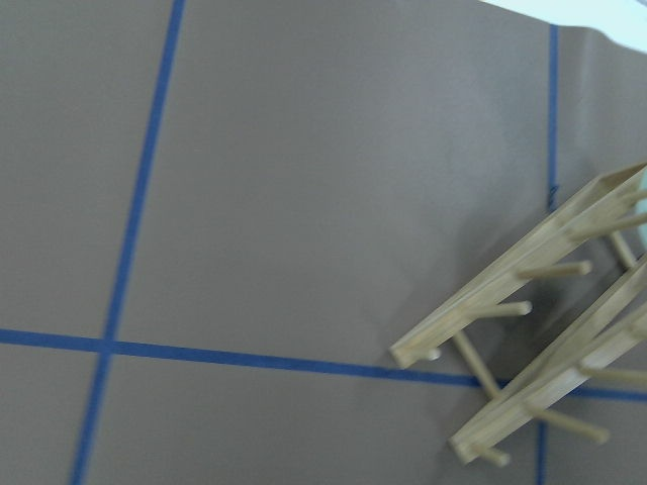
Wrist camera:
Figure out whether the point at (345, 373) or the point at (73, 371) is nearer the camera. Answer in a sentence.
Comparing the point at (73, 371) with the point at (345, 373), the nearer to the camera is the point at (73, 371).

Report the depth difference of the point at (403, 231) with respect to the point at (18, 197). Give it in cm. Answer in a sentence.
The depth of the point at (403, 231) exceeds that of the point at (18, 197) by 7.9 cm.

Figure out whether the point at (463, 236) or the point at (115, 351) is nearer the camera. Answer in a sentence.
Between the point at (115, 351) and the point at (463, 236), the one that comes first in depth is the point at (115, 351).

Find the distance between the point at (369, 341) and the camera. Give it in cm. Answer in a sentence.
The point at (369, 341) lies at roughly 42.2 cm from the camera.

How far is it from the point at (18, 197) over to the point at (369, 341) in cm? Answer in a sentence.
A string stretched from the point at (18, 197) to the point at (369, 341) would measure 31.1 cm.

